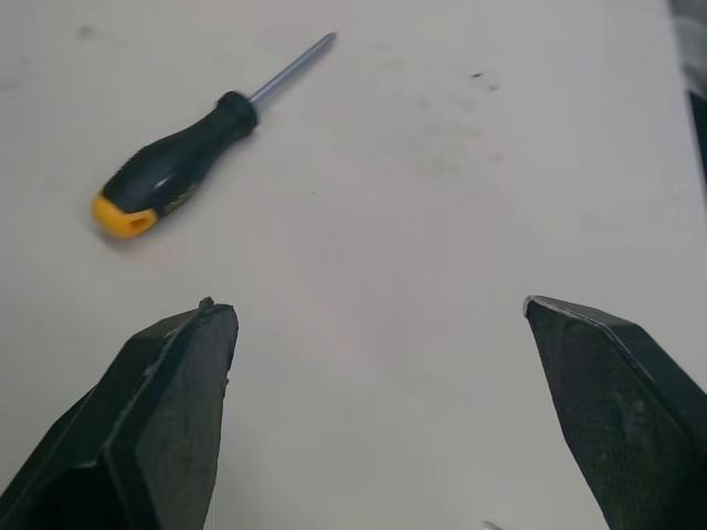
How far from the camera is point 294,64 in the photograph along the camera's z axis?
221mm

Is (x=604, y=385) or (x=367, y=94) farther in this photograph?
(x=367, y=94)

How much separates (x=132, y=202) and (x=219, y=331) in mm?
97

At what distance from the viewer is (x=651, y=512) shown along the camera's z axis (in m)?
0.060

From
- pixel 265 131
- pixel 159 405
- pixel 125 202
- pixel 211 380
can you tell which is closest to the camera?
pixel 159 405

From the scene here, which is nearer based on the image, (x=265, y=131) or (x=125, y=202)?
(x=125, y=202)

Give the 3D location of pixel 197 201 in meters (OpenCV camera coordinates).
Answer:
(-0.069, -0.028, 0.191)

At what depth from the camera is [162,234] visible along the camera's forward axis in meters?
0.183

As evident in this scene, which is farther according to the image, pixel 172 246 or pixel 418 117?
pixel 418 117

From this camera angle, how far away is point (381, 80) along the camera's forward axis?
233 mm

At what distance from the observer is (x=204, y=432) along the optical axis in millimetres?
76

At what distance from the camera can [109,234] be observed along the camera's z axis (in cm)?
17.9

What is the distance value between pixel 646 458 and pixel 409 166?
0.573ft

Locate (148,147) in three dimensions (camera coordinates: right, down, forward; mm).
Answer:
(-82, -47, 172)

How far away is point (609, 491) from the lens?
0.069 m

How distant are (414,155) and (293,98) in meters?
0.067

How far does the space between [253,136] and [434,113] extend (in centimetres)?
9.6

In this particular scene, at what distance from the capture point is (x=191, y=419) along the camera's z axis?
0.070 meters

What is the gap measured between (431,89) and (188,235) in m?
0.149

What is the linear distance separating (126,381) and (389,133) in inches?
7.41

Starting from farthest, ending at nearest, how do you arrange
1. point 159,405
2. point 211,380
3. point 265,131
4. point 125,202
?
point 265,131 > point 125,202 > point 211,380 > point 159,405

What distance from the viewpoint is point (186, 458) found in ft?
0.221

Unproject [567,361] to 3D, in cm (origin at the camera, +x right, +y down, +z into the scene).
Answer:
(4.1, 1.9, 8.3)
